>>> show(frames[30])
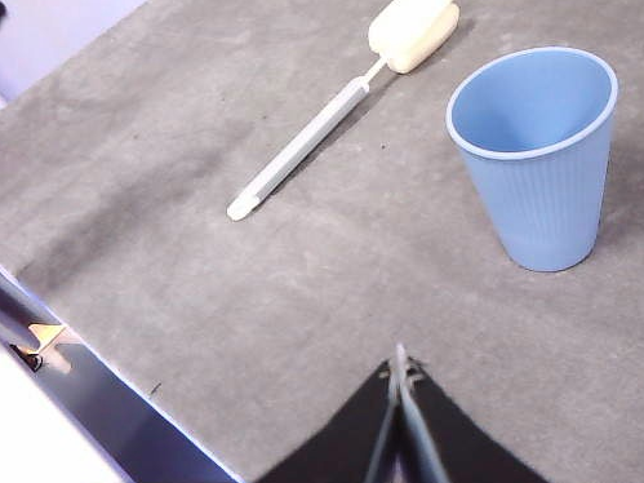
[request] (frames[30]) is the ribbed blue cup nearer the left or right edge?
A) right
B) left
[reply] A)
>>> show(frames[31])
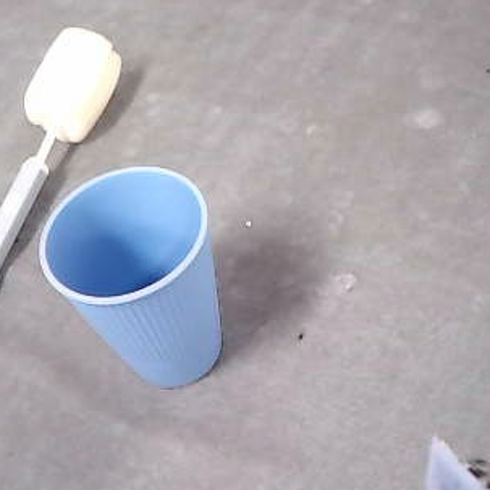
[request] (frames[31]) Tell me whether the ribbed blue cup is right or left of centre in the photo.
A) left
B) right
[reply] A)
